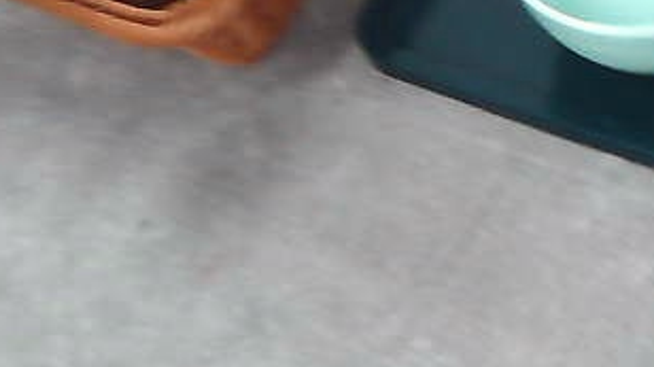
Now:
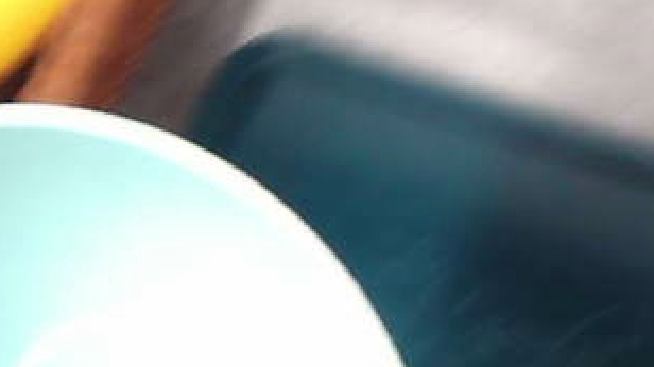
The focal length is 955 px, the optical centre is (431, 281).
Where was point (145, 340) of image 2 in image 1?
out of view
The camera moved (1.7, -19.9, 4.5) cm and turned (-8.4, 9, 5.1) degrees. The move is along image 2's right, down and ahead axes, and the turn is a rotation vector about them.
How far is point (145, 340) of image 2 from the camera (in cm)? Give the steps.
In image 1: out of view, so can't triangulate
Depth ≈ 17.5 cm
